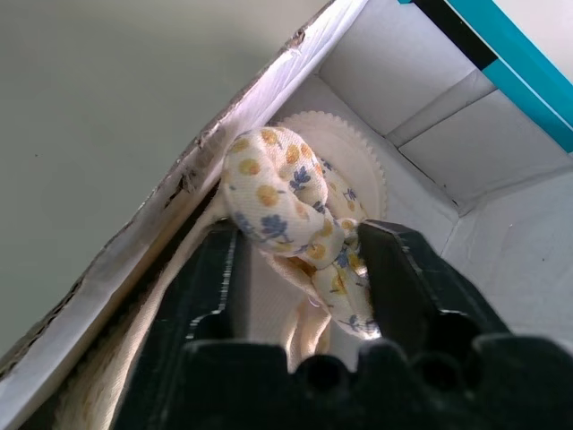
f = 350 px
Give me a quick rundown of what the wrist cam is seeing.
The dark gripper jaws are around a knotted, padded-looking piece of white fabric printed with yellow-orange fruit and blue leaves. It's over an open box with a white interior and a worn cardboard edge, with some pale cloth by the jaws. A plain grey-green surface is visible outside the box.

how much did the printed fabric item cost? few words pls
Can't tell from the photo.

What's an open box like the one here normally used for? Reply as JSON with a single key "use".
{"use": "storing or carrying items"}

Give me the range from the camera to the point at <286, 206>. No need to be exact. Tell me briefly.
About 8 cm from the camera.

